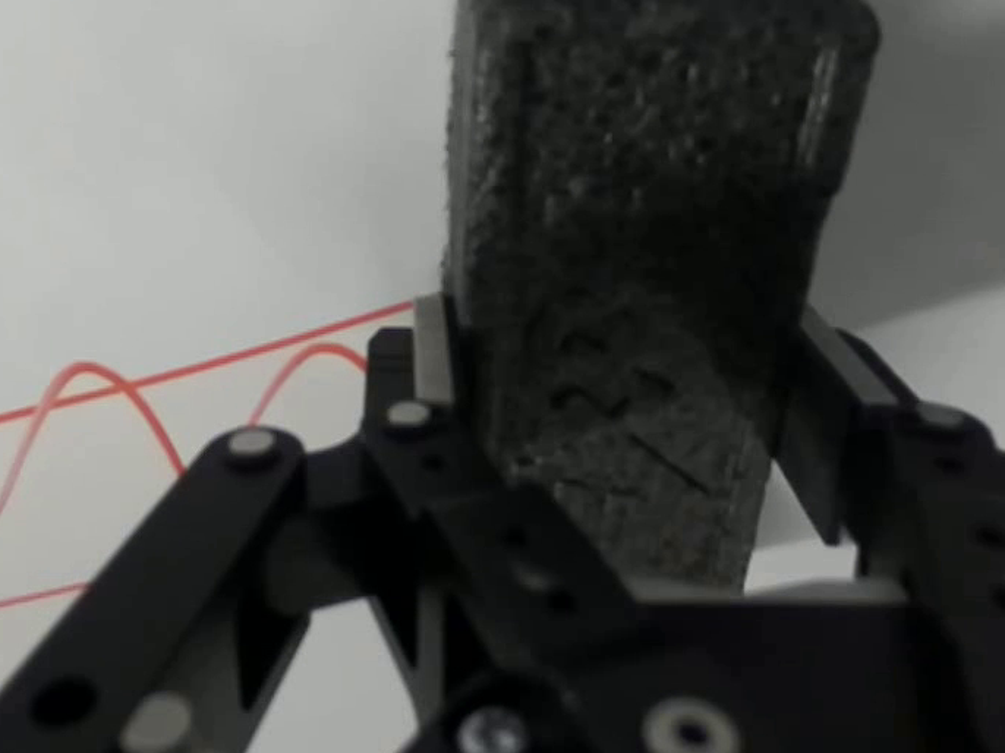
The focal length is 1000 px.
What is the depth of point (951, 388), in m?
0.20
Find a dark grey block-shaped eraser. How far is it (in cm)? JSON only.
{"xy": [662, 62], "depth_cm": 12.5}
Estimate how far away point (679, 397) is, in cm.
14.6
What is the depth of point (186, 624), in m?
0.09
